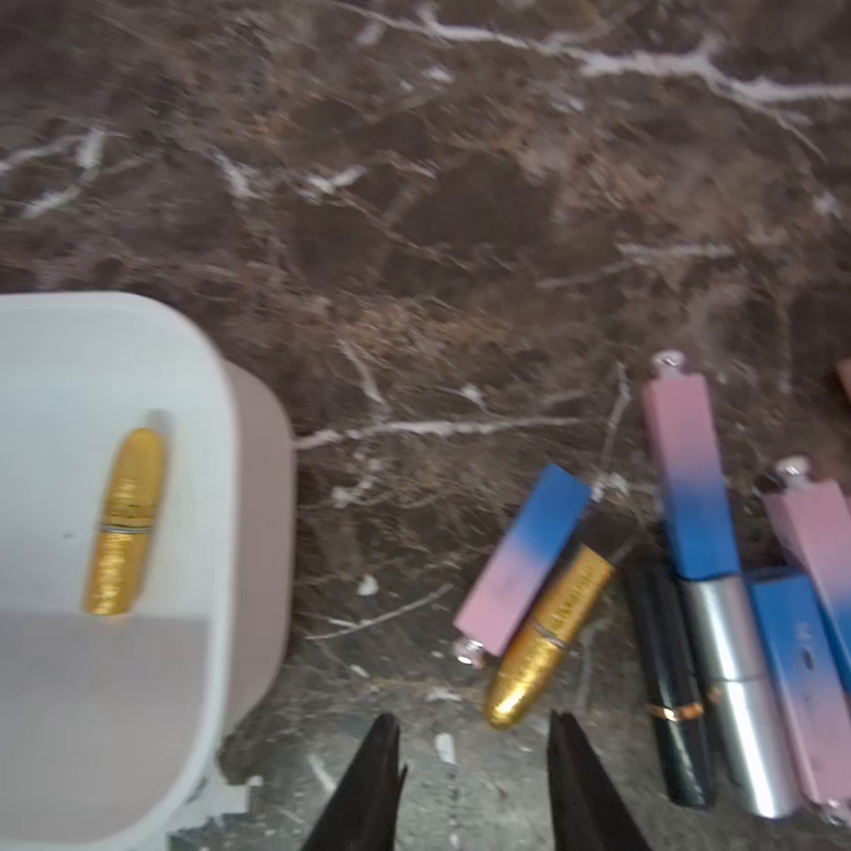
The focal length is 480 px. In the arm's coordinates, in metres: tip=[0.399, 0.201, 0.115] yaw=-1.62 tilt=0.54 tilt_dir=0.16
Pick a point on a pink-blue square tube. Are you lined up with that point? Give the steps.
Pink-blue square tube: at (519, 562)
Going straight down, the gripper lands at: (500, 586)
Offset right in the image ≈ 0.008 m
Offset up in the image ≈ 0.008 m
Image right, in the arm's axes = (cos(yaw), sin(yaw)) = (cos(-1.62), sin(-1.62)) = (-0.049, -0.999)
Image up, in the arm's axes = (-sin(yaw), cos(yaw)) = (0.999, -0.049)
Move = offset right × image right + offset up × image up = 0.008 × (-0.049, -0.999) + 0.008 × (0.999, -0.049) = (0.008, -0.008) m
Target = tip + move = (0.399, 0.201) + (0.008, -0.008) = (0.407, 0.193) m
Length of the move = √(0.008² + (-0.008)²) = 0.011 m
Lined up (within 0.02 m)? 0.011 < 0.02, so yes
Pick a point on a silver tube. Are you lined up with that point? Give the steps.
Silver tube: at (732, 679)
Going straight down, the gripper lands at: (500, 586)
Offset right in the image ≈ 0.081 m
Offset up in the image ≈ -0.026 m
Image right, in the arm's axes = (cos(yaw), sin(yaw)) = (cos(-1.62), sin(-1.62)) = (-0.049, -0.999)
Image up, in the arm's axes = (-sin(yaw), cos(yaw)) = (0.999, -0.049)
Move = offset right × image right + offset up × image up = 0.081 × (-0.049, -0.999) + (-0.026) × (0.999, -0.049) = (-0.030, -0.080) m
Target = tip + move = (0.399, 0.201) + (-0.030, -0.080) = (0.369, 0.121) m
Length of the move = √((-0.030)² + (-0.080)²) = 0.085 m
Lined up (within 0.02 m)? 0.085 ≥ 0.02, so no
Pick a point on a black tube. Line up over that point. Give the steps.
Black tube: at (675, 693)
Going straight down, the gripper lands at: (500, 586)
Offset right in the image ≈ 0.063 m
Offset up in the image ≈ -0.033 m
Image right, in the arm's axes = (cos(yaw), sin(yaw)) = (cos(-1.62), sin(-1.62)) = (-0.049, -0.999)
Image up, in the arm's axes = (-sin(yaw), cos(yaw)) = (0.999, -0.049)
Move = offset right × image right + offset up × image up = 0.063 × (-0.049, -0.999) + (-0.033) × (0.999, -0.049) = (-0.036, -0.061) m
Target = tip + move = (0.399, 0.201) + (-0.036, -0.061) = (0.363, 0.140) m
Length of the move = √((-0.036)² + (-0.061)²) = 0.071 m
Lined up already (within 0.02 m)? 0.071 ≥ 0.02, so no
